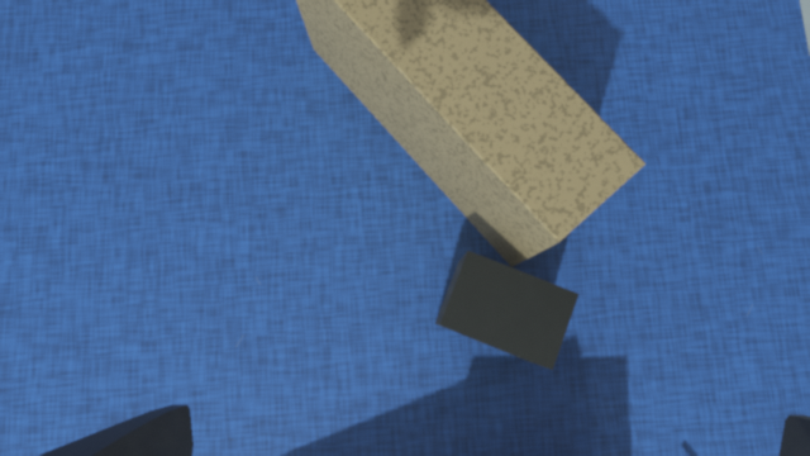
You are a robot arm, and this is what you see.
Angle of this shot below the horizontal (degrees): 81°
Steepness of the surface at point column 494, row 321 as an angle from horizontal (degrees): 0°
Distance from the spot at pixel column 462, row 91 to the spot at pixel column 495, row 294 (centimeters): 9.9 cm
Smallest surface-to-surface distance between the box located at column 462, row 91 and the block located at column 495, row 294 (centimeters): 0.8 cm
